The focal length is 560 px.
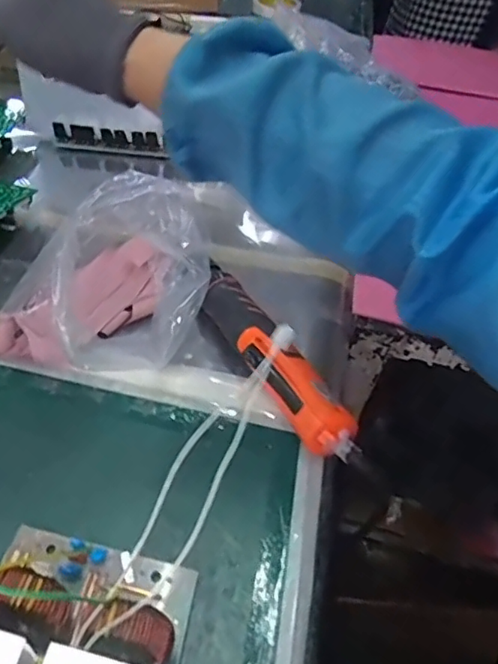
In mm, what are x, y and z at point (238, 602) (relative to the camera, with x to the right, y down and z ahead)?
(-8, 168, 380)

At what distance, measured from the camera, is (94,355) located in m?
0.470

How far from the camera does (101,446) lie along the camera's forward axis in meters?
0.438

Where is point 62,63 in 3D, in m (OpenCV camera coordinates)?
(-0.107, -0.154, 0.300)

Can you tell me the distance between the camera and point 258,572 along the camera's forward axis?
15.40 inches

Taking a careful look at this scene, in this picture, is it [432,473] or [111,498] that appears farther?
[432,473]

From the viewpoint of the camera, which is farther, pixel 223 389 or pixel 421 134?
pixel 223 389

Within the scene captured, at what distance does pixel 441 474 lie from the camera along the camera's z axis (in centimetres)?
79.7

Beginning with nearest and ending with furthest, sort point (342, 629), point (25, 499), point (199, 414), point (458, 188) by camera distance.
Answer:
point (458, 188) < point (25, 499) < point (199, 414) < point (342, 629)

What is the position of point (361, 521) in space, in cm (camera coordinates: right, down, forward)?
(15.5, 26.2, 85.1)

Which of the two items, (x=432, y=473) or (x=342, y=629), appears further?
(x=342, y=629)

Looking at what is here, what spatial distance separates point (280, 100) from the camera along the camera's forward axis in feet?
0.939

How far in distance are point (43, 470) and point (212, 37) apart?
32.3 centimetres

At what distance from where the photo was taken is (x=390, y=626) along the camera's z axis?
0.907 meters

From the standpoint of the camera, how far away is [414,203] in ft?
0.950

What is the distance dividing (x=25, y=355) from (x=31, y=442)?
0.074m

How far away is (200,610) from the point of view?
374mm

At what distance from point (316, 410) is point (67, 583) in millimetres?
198

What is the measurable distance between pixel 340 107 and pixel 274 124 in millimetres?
37

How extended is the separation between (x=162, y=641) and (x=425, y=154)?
0.292 m

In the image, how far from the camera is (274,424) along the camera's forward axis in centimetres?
46.1

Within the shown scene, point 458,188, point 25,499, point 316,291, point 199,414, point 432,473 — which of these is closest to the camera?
point 458,188

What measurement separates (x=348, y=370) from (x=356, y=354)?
0.083 feet
